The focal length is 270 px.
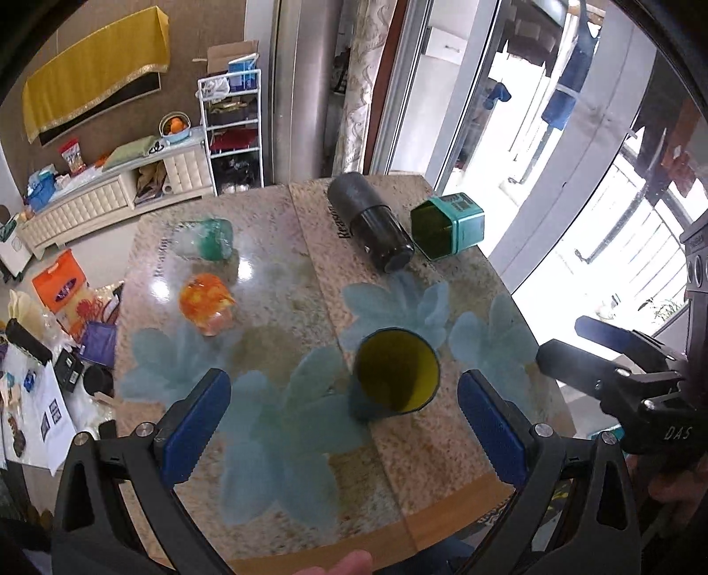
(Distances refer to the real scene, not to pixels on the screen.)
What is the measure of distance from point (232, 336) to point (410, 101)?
1733 millimetres

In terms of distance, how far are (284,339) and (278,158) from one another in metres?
1.63

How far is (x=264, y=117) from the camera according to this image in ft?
4.43

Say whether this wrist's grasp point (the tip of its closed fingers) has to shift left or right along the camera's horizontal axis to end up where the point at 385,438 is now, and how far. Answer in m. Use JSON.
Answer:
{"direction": "right", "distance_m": 0.045}

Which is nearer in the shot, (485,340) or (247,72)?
(485,340)

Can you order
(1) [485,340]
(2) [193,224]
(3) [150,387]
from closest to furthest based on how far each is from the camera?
(3) [150,387]
(2) [193,224]
(1) [485,340]

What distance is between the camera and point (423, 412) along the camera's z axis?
1.046ft

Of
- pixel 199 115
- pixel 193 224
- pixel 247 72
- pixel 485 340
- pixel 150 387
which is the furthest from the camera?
pixel 199 115

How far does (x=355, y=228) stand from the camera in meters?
0.42

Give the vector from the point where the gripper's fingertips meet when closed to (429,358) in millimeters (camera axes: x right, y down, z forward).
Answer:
(77, 27, 115)

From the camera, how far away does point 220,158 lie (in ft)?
4.84

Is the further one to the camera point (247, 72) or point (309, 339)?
point (247, 72)

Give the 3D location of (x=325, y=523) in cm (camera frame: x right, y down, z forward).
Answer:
(-2.6, 26.3, 22.7)

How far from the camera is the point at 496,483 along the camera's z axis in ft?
0.87

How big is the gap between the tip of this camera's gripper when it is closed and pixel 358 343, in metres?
0.24

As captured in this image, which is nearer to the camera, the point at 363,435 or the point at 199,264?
the point at 363,435

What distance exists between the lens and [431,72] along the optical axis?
1.21 metres

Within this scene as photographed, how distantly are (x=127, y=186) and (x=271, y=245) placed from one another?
173.2cm

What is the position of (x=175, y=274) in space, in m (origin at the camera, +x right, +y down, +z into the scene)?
(-0.285, -0.032, 0.383)

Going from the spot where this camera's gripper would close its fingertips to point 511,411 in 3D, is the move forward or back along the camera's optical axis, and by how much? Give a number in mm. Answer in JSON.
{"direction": "back", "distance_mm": 54}

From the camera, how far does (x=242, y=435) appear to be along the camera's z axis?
0.899ft

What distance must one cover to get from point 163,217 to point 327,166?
161.8cm

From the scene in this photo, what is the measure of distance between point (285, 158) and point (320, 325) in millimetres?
1577

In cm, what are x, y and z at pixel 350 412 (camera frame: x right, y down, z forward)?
(0.2, 14.4, 31.0)

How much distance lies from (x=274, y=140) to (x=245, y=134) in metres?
0.22

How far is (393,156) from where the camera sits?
1713 millimetres

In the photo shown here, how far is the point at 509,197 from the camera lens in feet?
7.77
